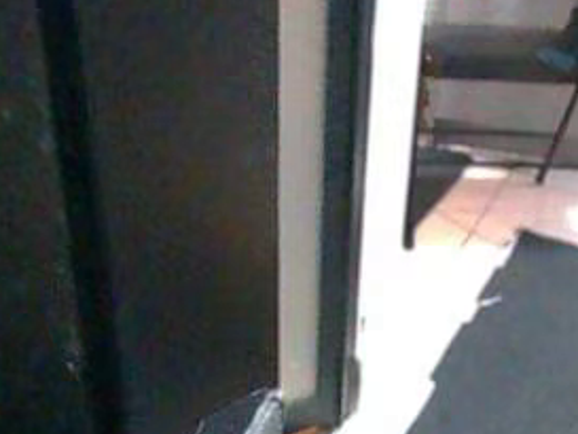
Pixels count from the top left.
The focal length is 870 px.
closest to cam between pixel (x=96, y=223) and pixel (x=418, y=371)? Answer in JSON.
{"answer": "pixel (x=96, y=223)"}
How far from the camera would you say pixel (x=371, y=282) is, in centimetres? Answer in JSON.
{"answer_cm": 118.3}
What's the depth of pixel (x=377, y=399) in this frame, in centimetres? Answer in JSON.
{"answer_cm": 124.5}
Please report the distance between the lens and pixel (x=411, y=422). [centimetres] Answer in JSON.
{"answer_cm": 119.4}
